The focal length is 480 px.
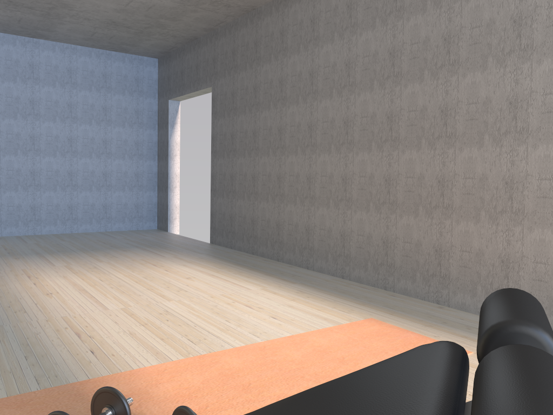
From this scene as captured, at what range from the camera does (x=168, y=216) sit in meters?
7.54

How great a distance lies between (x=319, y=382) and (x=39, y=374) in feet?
4.08

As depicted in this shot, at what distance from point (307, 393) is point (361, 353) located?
6.08 ft

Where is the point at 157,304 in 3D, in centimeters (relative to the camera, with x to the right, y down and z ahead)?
(-82, 67, 331)

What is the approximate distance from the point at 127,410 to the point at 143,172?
6498 mm

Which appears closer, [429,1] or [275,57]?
[429,1]

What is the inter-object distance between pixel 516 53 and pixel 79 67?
241 inches

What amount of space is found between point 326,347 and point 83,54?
20.6ft

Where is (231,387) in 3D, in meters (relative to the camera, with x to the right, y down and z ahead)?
(-0.19, 0.76, 2.03)

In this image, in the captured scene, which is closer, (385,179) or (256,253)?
(385,179)

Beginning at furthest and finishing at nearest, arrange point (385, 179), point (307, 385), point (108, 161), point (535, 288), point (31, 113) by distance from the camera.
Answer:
1. point (108, 161)
2. point (31, 113)
3. point (385, 179)
4. point (535, 288)
5. point (307, 385)

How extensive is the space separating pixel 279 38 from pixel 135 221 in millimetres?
4070

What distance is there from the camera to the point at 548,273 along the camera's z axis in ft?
9.28

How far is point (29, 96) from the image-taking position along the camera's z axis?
6.72 meters

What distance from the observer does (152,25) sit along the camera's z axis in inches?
237

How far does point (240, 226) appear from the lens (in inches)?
226

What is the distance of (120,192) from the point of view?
7.53 m

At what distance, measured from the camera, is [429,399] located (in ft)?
1.50

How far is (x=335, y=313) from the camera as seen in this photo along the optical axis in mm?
3189

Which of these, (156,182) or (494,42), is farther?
(156,182)

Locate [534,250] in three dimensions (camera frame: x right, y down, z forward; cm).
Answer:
(156, 26, 290)

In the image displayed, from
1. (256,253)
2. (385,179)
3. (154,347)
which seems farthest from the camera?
(256,253)

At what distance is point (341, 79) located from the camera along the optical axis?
167 inches
